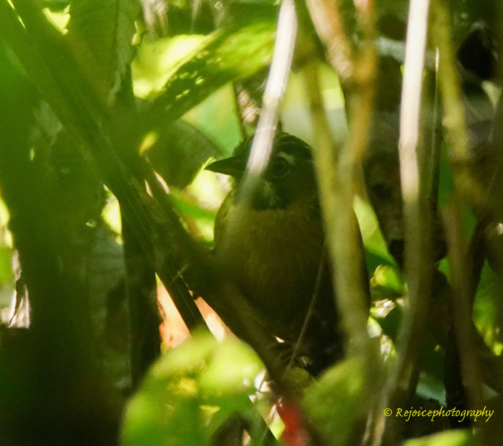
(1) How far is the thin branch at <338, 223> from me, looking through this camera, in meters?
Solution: Approximately 0.405 m.
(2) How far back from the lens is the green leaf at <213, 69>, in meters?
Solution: Approximately 0.426 m.
